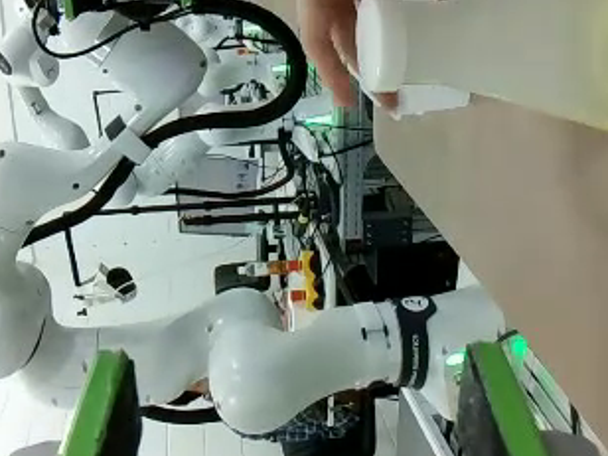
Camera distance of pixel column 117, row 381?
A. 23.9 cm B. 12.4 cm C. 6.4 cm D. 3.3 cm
B
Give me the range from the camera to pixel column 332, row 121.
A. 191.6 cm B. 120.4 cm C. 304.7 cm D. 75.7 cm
A
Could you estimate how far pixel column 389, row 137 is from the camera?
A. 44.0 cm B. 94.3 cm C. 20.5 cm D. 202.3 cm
B
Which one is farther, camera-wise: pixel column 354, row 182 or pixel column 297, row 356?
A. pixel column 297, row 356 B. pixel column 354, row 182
B
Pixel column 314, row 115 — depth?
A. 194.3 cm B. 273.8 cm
A
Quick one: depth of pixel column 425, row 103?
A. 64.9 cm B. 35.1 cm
A
